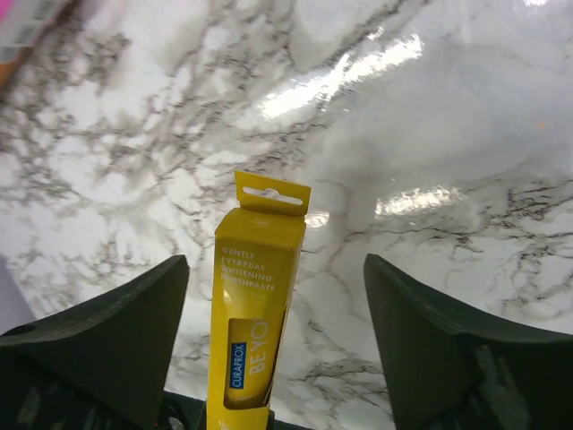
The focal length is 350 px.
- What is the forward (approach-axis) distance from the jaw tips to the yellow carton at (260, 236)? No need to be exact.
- about 1cm
